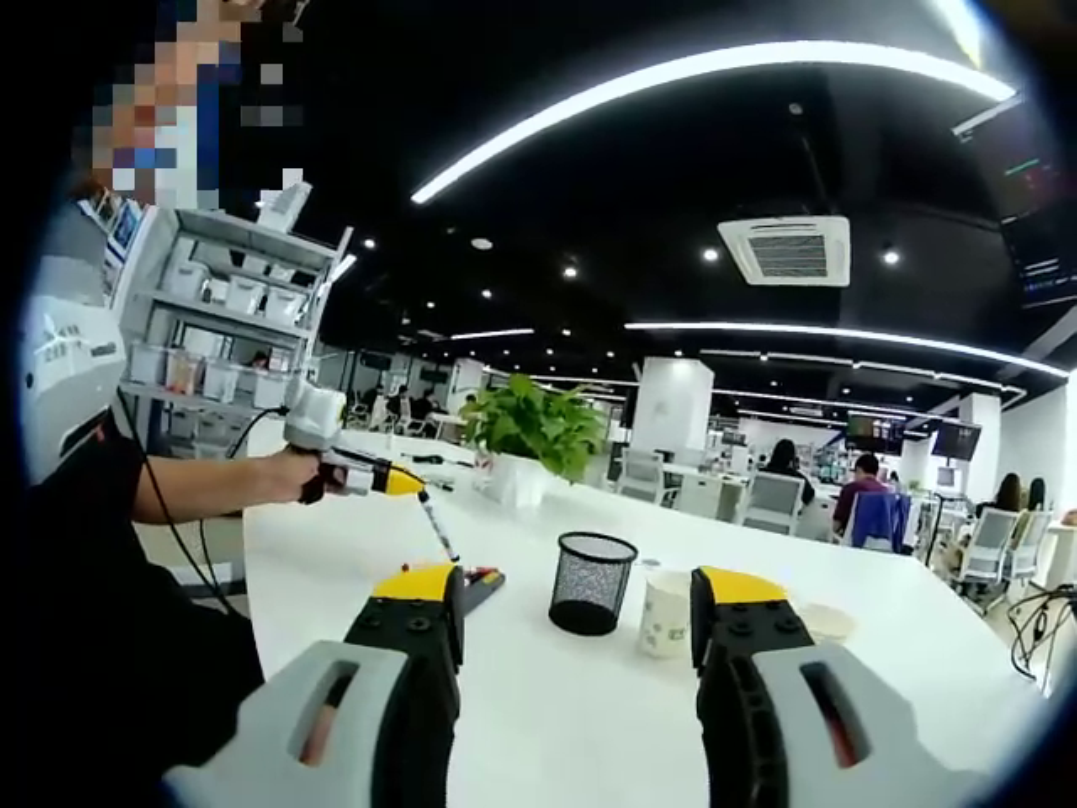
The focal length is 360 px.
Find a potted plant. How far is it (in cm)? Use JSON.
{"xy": [541, 433], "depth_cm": 81.2}
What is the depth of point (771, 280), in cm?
247.5
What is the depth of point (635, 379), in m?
5.39
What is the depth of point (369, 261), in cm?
414.6
